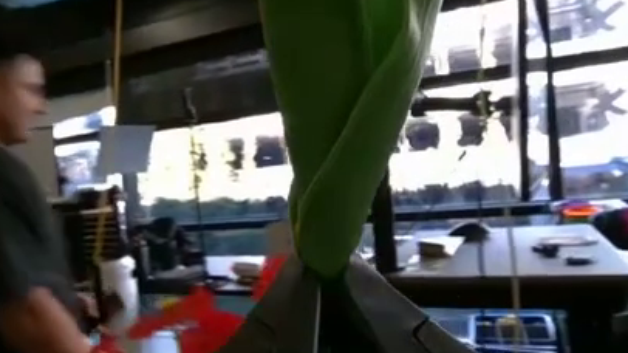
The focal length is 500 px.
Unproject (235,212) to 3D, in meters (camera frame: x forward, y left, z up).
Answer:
(3.661, 0.580, -0.268)

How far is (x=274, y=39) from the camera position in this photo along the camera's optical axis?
3.63 inches

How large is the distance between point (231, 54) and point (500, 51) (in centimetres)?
178.1

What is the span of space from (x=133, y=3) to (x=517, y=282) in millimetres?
3622

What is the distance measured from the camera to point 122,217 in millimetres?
2228

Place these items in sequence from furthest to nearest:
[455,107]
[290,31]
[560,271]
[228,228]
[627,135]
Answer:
[228,228]
[627,135]
[455,107]
[560,271]
[290,31]

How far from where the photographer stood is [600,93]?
3.054 metres

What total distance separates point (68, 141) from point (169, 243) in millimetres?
1803

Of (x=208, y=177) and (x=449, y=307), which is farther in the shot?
(x=208, y=177)

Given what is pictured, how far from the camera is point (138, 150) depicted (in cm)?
358.1

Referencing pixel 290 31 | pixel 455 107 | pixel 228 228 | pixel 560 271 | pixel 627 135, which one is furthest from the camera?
pixel 228 228

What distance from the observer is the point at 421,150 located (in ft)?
10.310

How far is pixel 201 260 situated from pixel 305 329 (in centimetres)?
261.5

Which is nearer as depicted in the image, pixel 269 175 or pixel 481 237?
pixel 481 237

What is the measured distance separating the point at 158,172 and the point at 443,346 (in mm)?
3984

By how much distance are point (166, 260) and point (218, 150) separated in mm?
1338

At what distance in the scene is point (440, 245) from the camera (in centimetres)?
109.9

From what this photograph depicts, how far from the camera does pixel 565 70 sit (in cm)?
309.6

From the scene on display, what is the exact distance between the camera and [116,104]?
12.567 feet

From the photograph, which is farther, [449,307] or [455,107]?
[455,107]

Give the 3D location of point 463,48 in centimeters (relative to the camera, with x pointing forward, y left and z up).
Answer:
(323.6, -93.4, 80.4)

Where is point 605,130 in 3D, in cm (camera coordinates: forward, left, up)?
(306.1, -171.2, 26.8)

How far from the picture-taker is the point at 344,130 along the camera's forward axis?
93 millimetres
